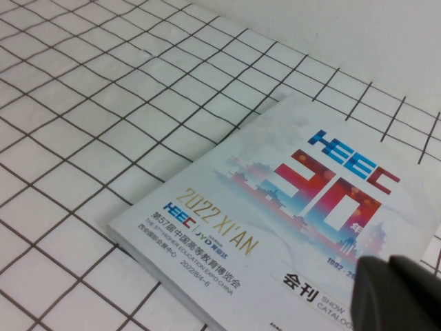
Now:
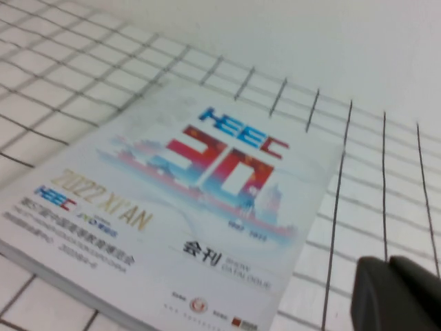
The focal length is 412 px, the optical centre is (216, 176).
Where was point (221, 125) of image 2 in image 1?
[330, 151]
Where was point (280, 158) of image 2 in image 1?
[389, 193]
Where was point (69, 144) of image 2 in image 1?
[191, 161]
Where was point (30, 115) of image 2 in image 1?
[160, 128]
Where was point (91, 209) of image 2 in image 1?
[208, 230]
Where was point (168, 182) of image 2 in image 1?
[274, 209]
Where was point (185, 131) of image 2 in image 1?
[294, 155]
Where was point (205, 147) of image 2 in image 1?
[312, 174]
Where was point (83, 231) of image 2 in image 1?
[200, 250]
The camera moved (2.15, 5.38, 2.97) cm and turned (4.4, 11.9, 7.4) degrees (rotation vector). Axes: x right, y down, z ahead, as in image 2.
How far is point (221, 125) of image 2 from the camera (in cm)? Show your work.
Match in image 1: (330, 151)
Lens distortion: small
Without the rotation = (330, 151) rotated by (-4.4, -11.9, -7.4) degrees = (240, 174)
Parallax in y = 174 - 125 = 49 px
Pixels from centre = 174 - 176 = -2 px
Depth = (focal length * move down - pixels from centre * move ahead) / parallax = (412 * 5.38 - (-2) * 2.97) / 49 = (2216.56 - (-5.94)) / 49 = 2222.5 / 49 = 45.4 cm
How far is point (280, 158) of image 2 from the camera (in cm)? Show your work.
Match in image 1: (389, 193)
Lens distortion: small
Without the rotation = (389, 193) rotated by (-4.4, -11.9, -7.4) degrees = (298, 207)
Parallax in y = 207 - 158 = 49 px
Pixels from centre = 207 - 176 = 31 px
Depth = (focal length * move down - pixels from centre * move ahead) / parallax = (412 * 5.38 - 31 * 2.97) / 49 = (2216.56 - 92.07) / 49 = 2124.49 / 49 = 43.4 cm
